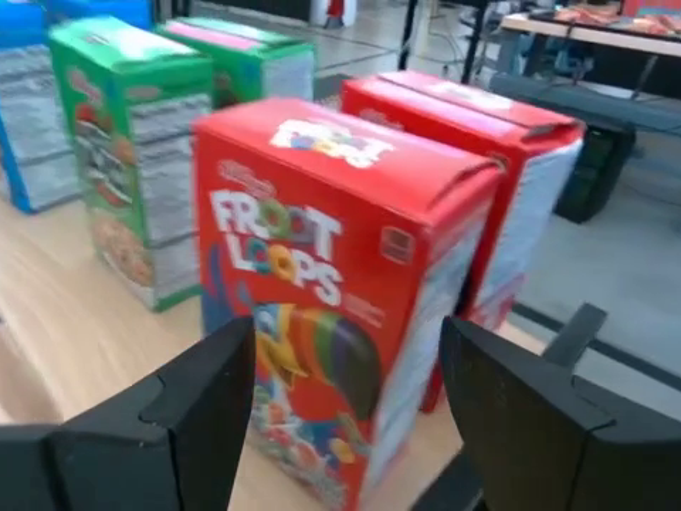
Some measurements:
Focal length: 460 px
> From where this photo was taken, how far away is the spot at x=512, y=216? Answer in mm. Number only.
142
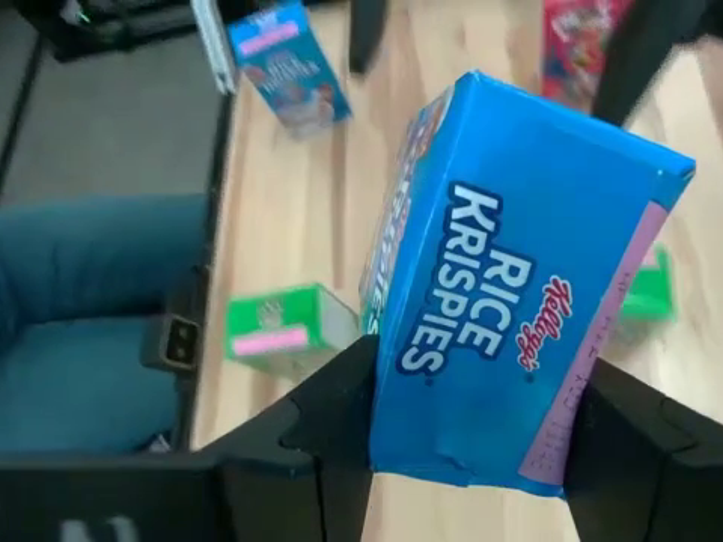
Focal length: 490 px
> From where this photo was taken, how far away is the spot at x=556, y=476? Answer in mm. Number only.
88
